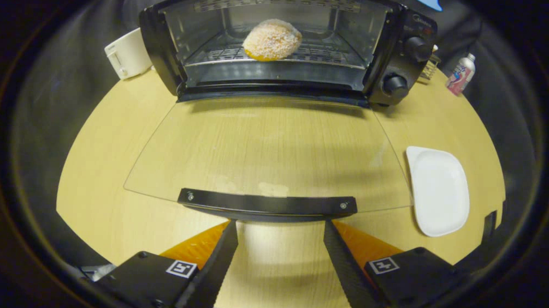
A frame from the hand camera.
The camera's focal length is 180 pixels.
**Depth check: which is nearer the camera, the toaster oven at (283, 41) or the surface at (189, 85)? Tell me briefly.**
The toaster oven at (283, 41) is nearer the lens.

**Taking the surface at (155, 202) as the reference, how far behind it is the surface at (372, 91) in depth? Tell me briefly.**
Something like 2.9 centimetres.

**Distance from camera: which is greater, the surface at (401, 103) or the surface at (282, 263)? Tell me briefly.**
The surface at (401, 103) is more distant.

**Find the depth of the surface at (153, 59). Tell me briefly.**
Close to 15.8 centimetres.

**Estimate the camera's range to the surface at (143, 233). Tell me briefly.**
14.6 centimetres from the camera.

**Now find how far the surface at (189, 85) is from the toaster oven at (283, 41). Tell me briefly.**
The distance is about 15.0 centimetres.

